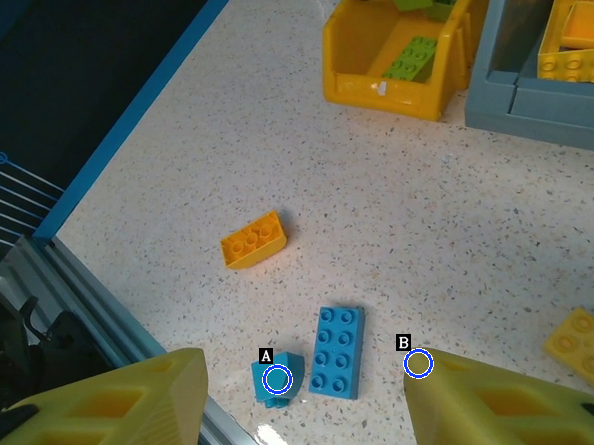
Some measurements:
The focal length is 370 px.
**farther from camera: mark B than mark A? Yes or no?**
No

